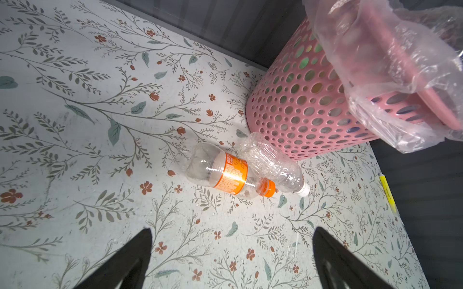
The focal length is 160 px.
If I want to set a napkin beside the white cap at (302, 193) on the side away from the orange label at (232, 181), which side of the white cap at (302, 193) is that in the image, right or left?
right
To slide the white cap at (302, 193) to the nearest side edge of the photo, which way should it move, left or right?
right
